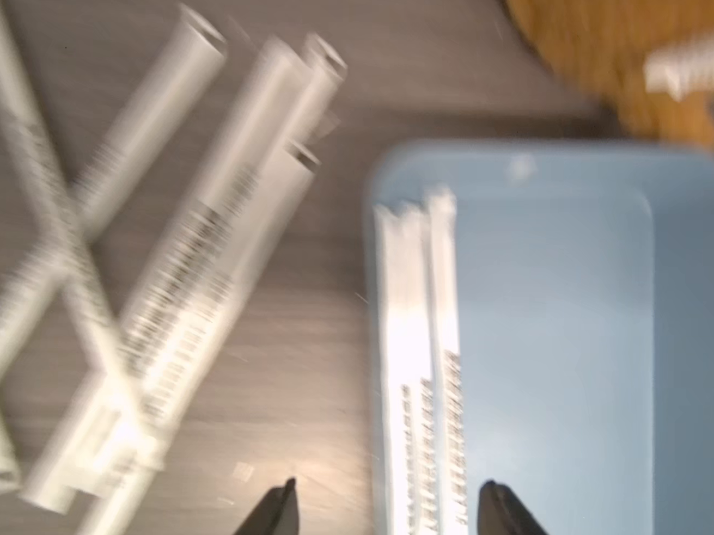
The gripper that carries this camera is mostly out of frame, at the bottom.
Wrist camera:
(1) so is the shallow blue-grey plastic tray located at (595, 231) left of the tool tip or what
Solution: no
(2) At what distance from the camera does the shallow blue-grey plastic tray appear?
Solution: 20.8 centimetres
